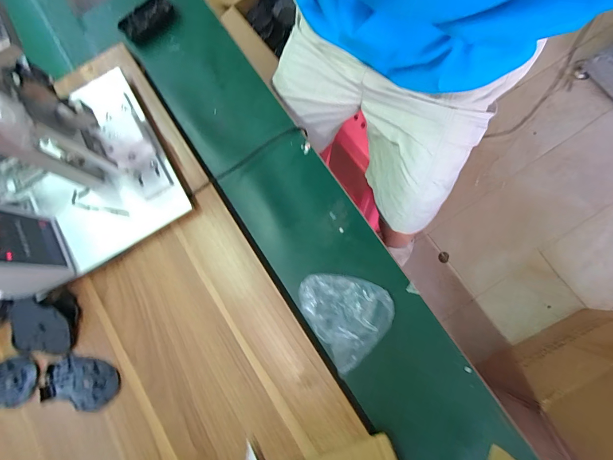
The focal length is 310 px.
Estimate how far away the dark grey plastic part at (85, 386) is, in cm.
46.4
